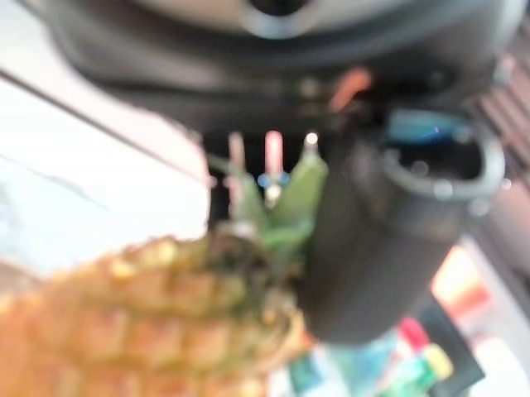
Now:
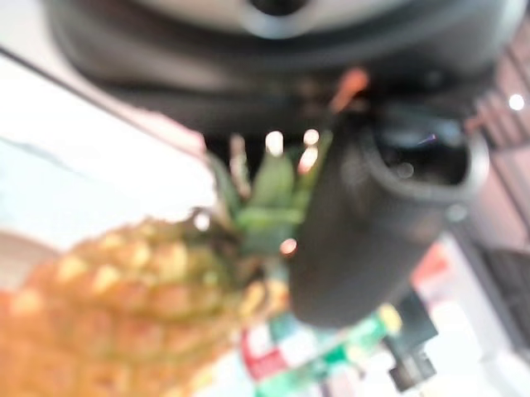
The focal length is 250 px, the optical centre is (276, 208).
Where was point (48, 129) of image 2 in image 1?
[70, 163]
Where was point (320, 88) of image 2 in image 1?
on the gripper
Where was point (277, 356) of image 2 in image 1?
out of view
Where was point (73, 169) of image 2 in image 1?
[65, 185]
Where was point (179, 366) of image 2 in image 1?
out of view
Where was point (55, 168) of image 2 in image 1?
[42, 182]
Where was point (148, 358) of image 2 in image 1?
out of view
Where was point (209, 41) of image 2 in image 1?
on the gripper
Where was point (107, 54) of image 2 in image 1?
on the gripper
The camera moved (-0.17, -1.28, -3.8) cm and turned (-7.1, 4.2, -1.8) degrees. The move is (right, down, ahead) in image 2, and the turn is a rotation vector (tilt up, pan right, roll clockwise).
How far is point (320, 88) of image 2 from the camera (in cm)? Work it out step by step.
Same point in image 1: it moves with the camera, so can't triangulate
Depth by eye ≈ 5.2 cm
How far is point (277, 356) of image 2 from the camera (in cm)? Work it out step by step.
Same point in image 1: out of view, so can't triangulate
Depth by eye ≈ 31.8 cm
